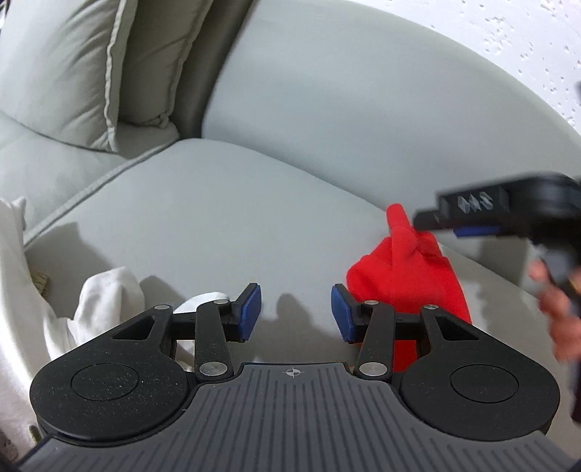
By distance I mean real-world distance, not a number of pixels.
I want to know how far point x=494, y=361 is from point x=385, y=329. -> Approx. 3.8 cm
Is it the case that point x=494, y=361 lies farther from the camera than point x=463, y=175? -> No
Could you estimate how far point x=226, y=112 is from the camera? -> Approx. 37.9 cm
